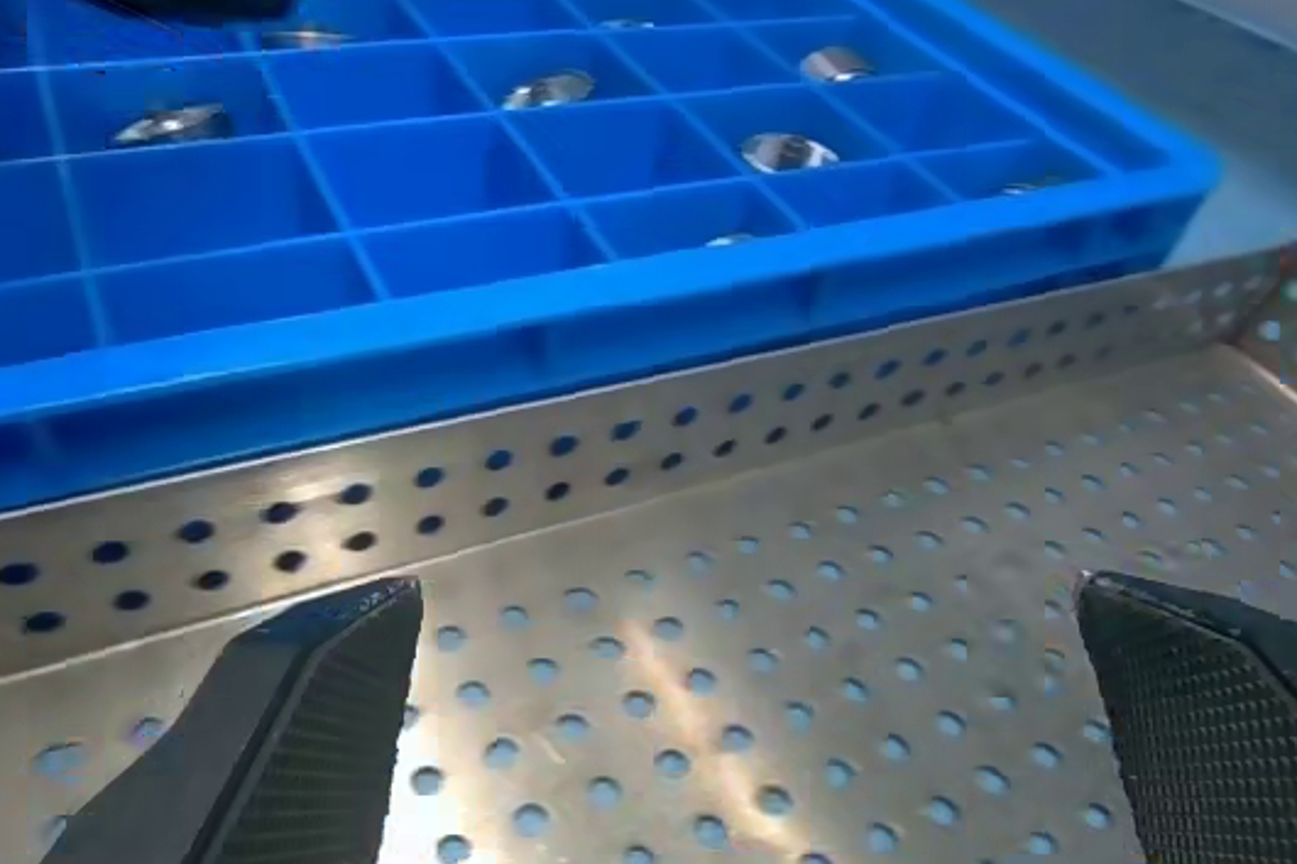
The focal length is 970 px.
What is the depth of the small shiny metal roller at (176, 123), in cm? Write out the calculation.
True size ≈ 3.2 cm
Edges: (122, 129), (231, 119)
Size in the image = √((231 − 122)² + (129 − 119)²) = 109 px
Distance from the camera = focal length × true size / size in the image = 970 × 3.2 / 109 = 28.5 cm
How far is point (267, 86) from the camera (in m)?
0.290
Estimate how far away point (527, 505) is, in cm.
23.5
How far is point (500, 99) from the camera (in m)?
0.339
